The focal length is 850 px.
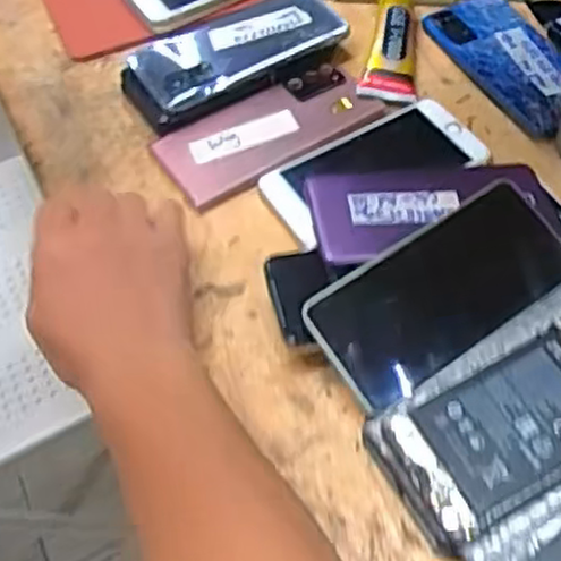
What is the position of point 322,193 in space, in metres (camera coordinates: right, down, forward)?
(0.027, -0.056, 0.532)

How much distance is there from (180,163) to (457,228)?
0.664ft

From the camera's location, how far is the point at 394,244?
50.0 cm

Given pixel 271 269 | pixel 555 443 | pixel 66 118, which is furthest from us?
pixel 66 118

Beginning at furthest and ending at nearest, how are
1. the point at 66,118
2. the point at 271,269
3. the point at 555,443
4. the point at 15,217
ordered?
the point at 15,217, the point at 66,118, the point at 271,269, the point at 555,443

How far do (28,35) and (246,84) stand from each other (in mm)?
199

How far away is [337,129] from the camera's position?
60.2 cm

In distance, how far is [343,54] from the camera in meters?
0.65

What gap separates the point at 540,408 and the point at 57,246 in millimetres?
267

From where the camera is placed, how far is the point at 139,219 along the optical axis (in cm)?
50.3

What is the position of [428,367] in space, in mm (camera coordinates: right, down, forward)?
(82, 47, 473)

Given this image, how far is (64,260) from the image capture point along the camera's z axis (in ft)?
1.49

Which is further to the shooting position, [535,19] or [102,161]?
[535,19]

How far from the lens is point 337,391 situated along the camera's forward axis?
48.7cm

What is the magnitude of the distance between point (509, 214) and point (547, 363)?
10.0 cm

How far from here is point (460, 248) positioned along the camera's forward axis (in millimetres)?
499

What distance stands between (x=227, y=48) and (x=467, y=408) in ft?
1.08

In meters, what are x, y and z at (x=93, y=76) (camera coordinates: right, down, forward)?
(-0.144, -0.158, 0.649)

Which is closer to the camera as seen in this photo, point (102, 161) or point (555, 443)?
point (555, 443)

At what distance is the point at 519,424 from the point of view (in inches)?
17.18

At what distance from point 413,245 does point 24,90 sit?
341mm

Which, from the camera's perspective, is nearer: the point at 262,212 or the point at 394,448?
the point at 394,448

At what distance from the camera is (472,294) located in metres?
0.49
